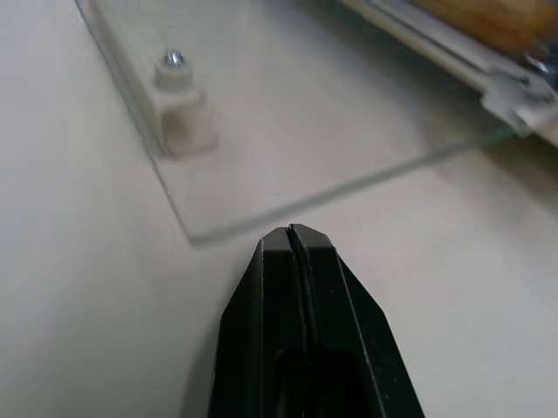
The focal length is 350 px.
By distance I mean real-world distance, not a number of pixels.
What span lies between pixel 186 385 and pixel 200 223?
1.76 inches

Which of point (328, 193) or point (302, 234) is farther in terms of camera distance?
point (328, 193)

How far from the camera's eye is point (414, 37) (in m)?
0.143

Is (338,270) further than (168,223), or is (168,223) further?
(168,223)

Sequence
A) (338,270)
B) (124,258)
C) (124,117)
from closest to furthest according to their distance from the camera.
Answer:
1. (338,270)
2. (124,258)
3. (124,117)

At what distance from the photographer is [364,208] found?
116mm

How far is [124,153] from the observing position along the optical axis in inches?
4.80

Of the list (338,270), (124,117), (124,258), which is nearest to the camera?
(338,270)

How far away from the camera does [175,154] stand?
12.1 cm

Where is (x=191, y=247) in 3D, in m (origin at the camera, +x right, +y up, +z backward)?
(-0.024, -0.011, -0.100)

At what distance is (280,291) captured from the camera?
6.5cm

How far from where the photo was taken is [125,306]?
90mm

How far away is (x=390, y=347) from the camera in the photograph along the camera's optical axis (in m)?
0.060

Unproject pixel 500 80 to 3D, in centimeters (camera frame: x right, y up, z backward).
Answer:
(8.5, 4.8, -12.7)

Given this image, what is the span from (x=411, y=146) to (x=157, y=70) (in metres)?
0.101

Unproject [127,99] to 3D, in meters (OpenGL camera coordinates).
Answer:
(-0.061, 0.046, -0.143)

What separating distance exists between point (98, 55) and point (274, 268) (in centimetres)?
15.5

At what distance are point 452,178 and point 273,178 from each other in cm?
7.3

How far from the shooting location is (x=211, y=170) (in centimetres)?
11.8

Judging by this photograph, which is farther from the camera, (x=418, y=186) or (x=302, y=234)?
(x=418, y=186)

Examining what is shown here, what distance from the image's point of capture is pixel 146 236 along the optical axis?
0.102 metres

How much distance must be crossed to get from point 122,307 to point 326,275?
0.183 ft
